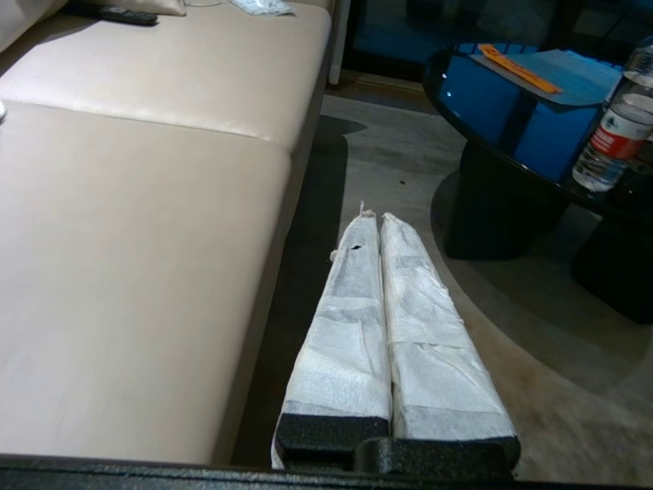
Give me the depth of pixel (401, 22).
Answer:
211.8 centimeters.
Give me the depth of pixel (117, 304).
Answer:
40.1 centimeters.
Give me the depth of pixel (589, 101).
Answer:
103.1 centimeters.
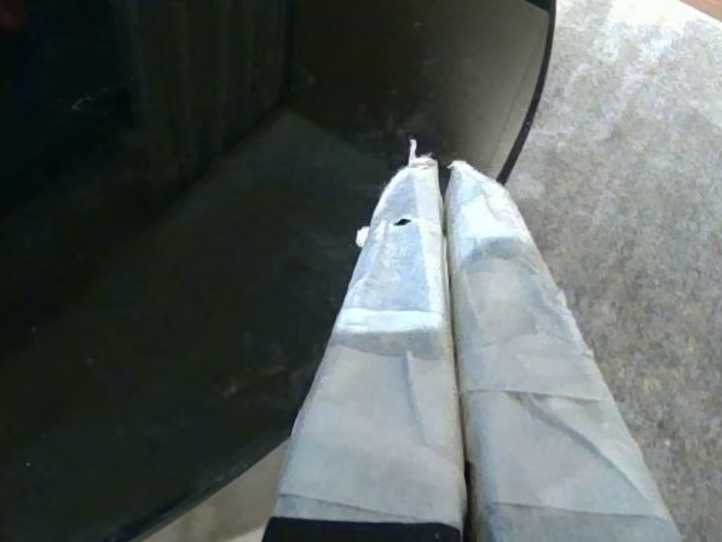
Give me the depth of pixel (62, 416).
Answer:
30.5 centimeters.
Give me the depth of pixel (9, 517).
Answer:
28.5 centimeters.
Give me the depth of pixel (265, 169).
Answer:
37.9 centimeters.
